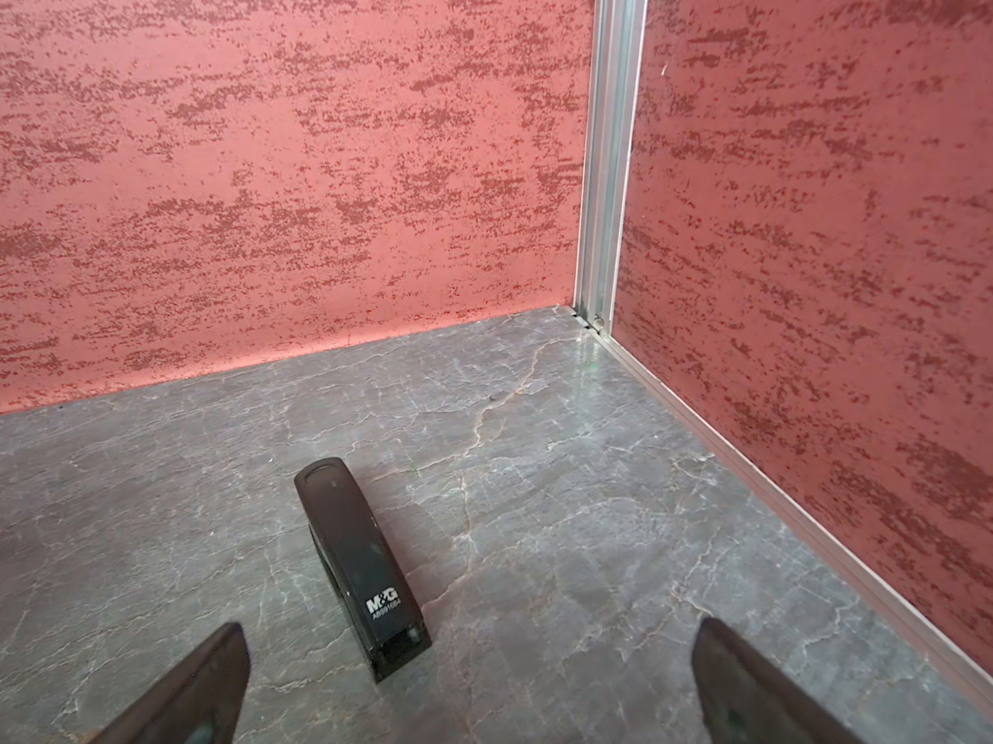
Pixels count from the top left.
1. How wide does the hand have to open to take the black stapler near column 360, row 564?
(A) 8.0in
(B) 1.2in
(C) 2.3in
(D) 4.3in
(B) 1.2in
